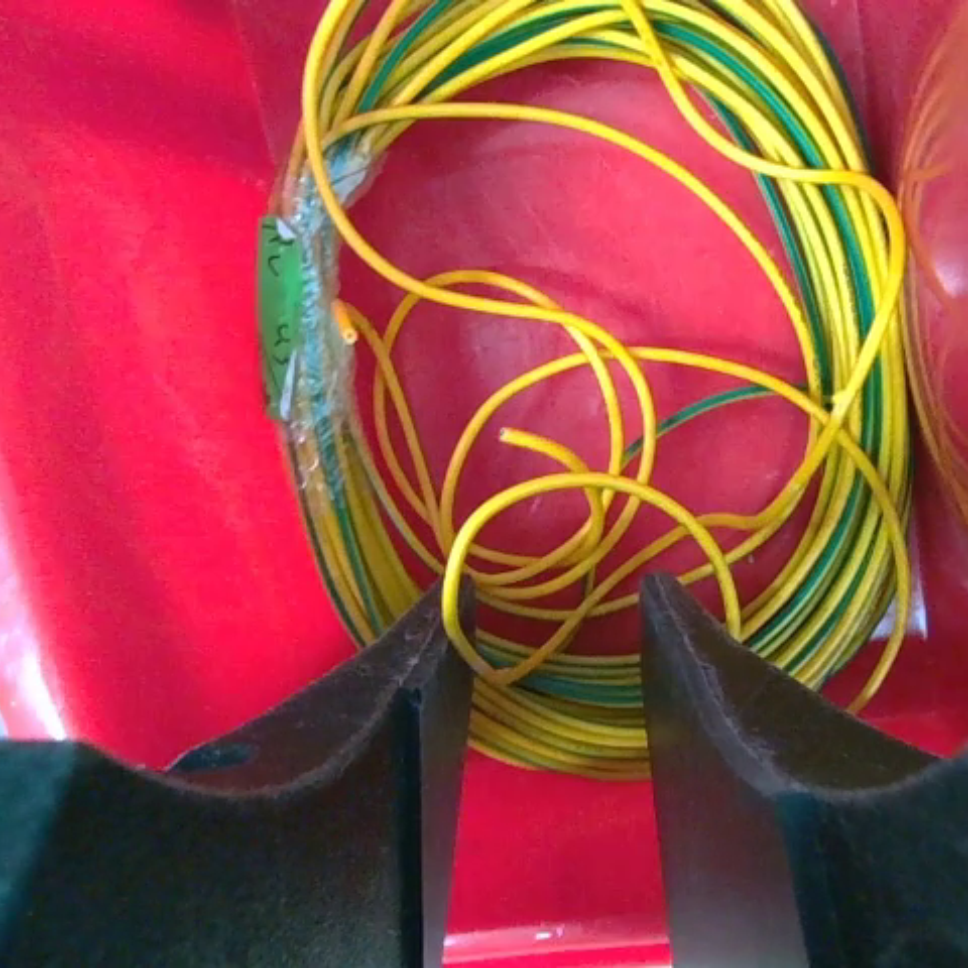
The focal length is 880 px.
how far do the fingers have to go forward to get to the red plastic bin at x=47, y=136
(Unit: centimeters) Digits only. 3.6
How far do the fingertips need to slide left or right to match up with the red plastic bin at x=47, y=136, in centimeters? left by 7.2
